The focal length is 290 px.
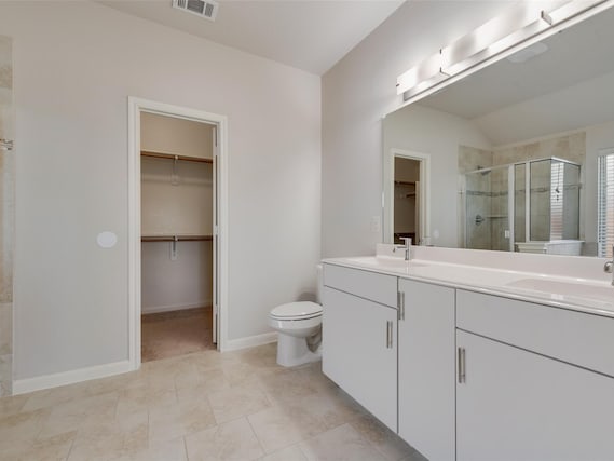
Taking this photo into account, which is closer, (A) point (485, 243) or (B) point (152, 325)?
(A) point (485, 243)

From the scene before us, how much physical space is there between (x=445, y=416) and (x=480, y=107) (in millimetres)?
1562

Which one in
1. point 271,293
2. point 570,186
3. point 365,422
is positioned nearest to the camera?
point 570,186

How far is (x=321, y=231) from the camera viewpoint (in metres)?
3.03

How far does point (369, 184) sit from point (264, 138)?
1093 millimetres

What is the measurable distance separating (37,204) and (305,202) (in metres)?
2.05

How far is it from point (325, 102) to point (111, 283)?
2.49 metres

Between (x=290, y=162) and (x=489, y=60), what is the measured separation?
1.76 m

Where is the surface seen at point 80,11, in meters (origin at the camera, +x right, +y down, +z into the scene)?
(-1.58, -1.53, 2.03)

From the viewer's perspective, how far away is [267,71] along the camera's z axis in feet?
9.00

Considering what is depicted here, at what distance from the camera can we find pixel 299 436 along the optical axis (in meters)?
1.47

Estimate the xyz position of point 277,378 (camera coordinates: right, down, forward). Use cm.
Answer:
(-21, 106, 207)

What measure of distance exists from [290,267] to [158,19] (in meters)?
2.31

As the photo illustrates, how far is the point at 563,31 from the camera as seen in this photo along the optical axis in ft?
4.09

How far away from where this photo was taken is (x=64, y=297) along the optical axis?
2.00 m

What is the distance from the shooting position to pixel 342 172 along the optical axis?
2700mm

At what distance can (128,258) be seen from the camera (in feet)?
7.19

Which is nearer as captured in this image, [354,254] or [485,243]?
[485,243]

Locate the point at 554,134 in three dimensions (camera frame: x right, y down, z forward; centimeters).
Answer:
(114, -44, 132)

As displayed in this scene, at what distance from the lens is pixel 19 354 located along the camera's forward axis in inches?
74.4

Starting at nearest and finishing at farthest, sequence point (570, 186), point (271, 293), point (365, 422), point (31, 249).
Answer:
point (570, 186) → point (365, 422) → point (31, 249) → point (271, 293)

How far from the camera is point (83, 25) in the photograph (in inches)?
80.5
